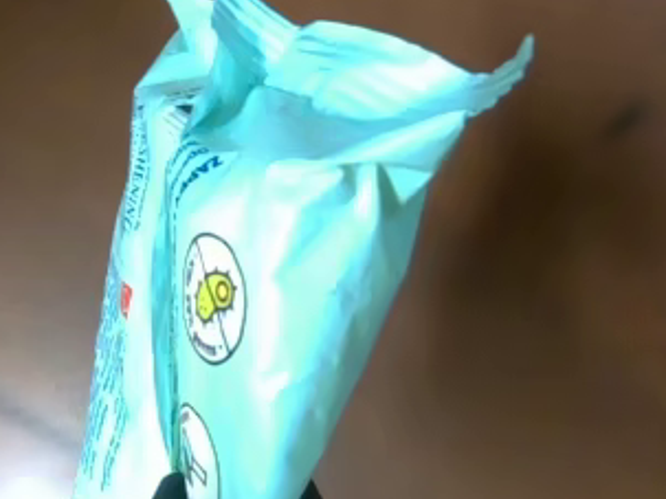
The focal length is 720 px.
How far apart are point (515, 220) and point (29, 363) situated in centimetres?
23.0

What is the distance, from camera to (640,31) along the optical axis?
34.9cm

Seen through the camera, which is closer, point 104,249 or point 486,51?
point 104,249

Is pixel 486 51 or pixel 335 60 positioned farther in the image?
pixel 486 51

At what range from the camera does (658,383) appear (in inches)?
12.54

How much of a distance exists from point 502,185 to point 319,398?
0.930 feet

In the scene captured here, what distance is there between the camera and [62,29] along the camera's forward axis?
1.135 feet

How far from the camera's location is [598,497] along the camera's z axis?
30.9 centimetres

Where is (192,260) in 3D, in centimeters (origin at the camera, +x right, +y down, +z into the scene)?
(-1.4, 0.1, 7.0)

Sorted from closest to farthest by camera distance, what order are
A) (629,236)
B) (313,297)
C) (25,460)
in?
(313,297) < (25,460) < (629,236)

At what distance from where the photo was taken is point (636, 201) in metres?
0.334

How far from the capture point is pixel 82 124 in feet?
1.104

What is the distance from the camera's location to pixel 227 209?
0.218 ft

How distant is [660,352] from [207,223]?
0.296 m

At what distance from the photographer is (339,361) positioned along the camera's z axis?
0.064 meters

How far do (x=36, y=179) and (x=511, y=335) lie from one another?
0.231m

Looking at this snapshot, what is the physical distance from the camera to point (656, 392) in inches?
12.52

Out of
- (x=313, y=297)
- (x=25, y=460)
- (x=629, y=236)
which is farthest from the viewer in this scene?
(x=629, y=236)

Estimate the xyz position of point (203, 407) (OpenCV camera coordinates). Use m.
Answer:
(-0.013, 0.015, 0.068)

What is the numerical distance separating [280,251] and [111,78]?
0.309 m

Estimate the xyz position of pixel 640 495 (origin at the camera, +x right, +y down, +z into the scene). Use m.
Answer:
(0.124, 0.101, 0.310)

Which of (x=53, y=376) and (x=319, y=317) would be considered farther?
(x=53, y=376)
